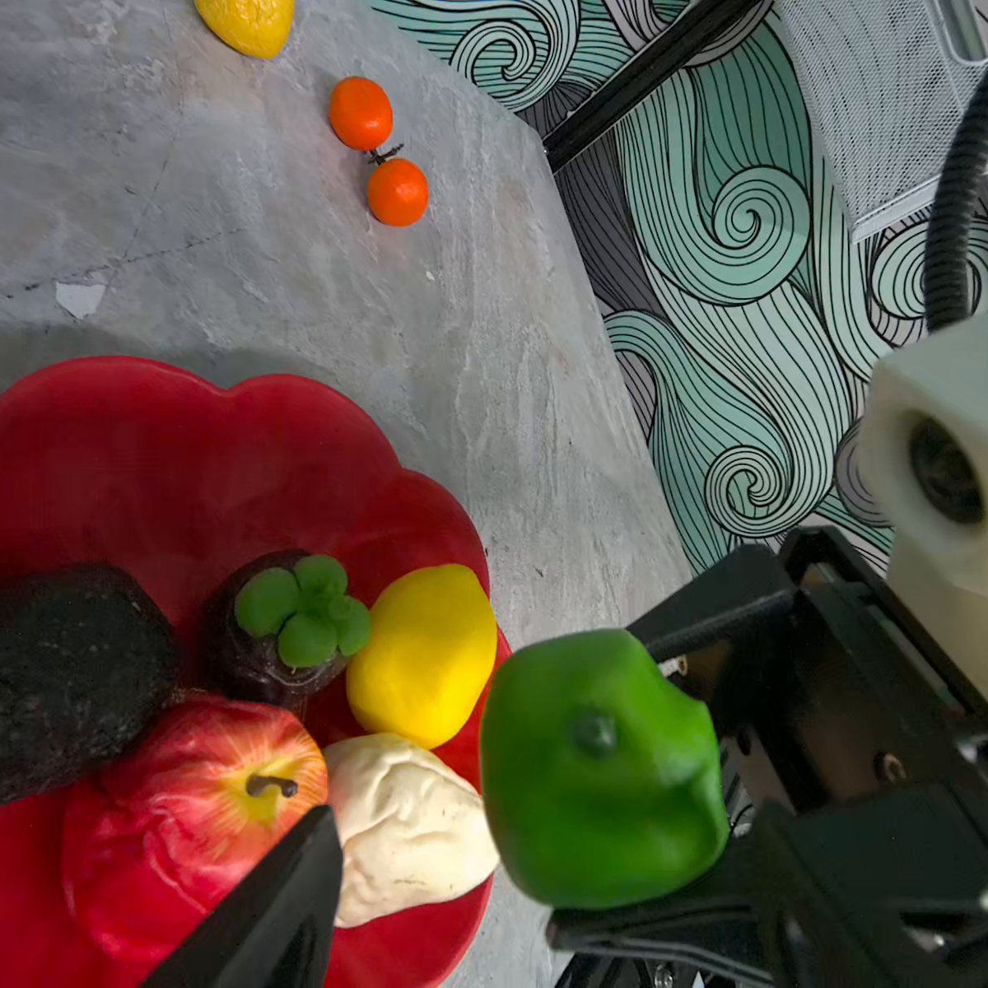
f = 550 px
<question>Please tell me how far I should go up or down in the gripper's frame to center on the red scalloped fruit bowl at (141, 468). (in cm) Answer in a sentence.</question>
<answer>Go 0.5 centimetres up.</answer>
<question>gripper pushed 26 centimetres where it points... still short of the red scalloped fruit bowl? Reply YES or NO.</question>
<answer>NO</answer>
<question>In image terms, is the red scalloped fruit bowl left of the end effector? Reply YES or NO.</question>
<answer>YES</answer>
